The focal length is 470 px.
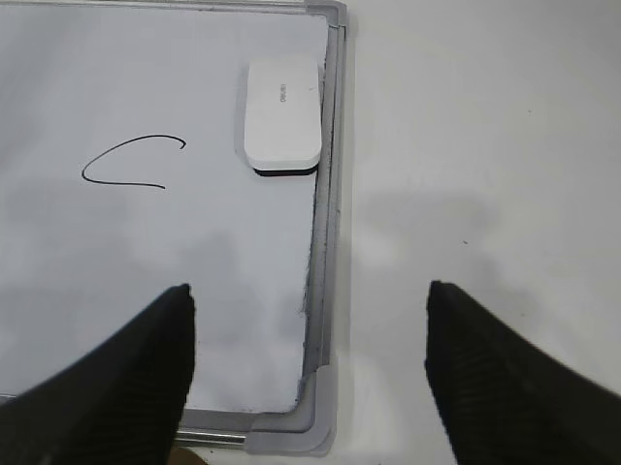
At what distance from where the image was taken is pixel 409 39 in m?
0.497

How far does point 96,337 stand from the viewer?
0.304 metres

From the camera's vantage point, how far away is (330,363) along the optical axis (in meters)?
0.289

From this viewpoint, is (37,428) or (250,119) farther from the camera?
(250,119)

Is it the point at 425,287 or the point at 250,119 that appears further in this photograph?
the point at 250,119

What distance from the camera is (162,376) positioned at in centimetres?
9.5

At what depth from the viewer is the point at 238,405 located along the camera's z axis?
276 millimetres

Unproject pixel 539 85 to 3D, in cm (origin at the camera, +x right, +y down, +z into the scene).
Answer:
(21.3, -12.2, 45.3)

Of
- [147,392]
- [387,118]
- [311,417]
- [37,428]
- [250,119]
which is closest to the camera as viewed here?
[37,428]

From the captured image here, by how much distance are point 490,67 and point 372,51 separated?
0.383 feet

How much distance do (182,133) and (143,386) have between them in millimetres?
347

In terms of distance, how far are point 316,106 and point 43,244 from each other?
0.228 m

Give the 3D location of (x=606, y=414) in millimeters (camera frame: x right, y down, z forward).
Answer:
(41, 28, 67)

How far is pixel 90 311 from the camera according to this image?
0.314 meters

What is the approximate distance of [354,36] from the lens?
1.639ft

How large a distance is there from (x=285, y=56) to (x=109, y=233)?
21.4 centimetres

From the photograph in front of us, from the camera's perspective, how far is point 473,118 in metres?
0.428

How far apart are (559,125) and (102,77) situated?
1.377ft

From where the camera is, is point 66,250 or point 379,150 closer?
point 66,250

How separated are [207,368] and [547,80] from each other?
15.74 inches

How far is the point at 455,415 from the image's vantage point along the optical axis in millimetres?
101

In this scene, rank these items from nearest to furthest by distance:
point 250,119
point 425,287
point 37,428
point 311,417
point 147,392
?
point 37,428 < point 147,392 < point 311,417 < point 425,287 < point 250,119

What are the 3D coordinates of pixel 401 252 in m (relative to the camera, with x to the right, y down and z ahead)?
(0.065, 0.028, 0.348)
